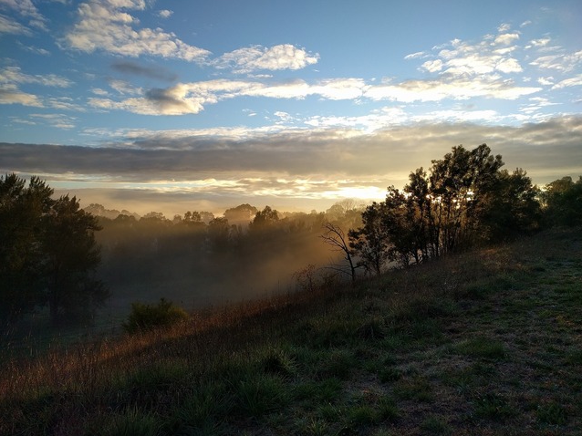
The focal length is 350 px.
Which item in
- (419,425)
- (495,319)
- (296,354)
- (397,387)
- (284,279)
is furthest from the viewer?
(284,279)

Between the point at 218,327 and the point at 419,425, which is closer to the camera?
the point at 419,425

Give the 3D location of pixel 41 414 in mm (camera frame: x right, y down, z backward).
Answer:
(-3095, 2441, -4311)

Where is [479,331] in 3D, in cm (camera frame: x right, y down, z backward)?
(410, 247, -756)

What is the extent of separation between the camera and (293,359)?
626 centimetres

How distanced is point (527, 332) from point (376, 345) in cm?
315

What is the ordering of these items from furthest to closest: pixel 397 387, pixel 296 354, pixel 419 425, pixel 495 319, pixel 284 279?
pixel 284 279 > pixel 495 319 > pixel 296 354 > pixel 397 387 > pixel 419 425

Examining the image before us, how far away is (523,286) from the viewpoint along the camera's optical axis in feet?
36.8

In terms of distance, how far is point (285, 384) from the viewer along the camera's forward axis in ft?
17.7

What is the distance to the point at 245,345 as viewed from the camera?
7.05m

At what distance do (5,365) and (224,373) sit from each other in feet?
17.8

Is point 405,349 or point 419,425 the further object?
point 405,349

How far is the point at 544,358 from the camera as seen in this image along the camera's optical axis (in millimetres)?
5897

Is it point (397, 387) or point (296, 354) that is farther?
point (296, 354)

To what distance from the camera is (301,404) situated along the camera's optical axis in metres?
4.85

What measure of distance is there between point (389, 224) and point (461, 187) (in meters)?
10.8

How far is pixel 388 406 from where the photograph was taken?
4545 mm

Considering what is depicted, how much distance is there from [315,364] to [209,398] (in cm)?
227

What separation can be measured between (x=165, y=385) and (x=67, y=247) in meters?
40.7

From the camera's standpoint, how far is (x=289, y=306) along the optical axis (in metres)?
11.6

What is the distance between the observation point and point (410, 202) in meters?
35.1

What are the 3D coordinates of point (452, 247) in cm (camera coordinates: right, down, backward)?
(1631, 303, -3522)

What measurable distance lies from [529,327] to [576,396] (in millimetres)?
3284
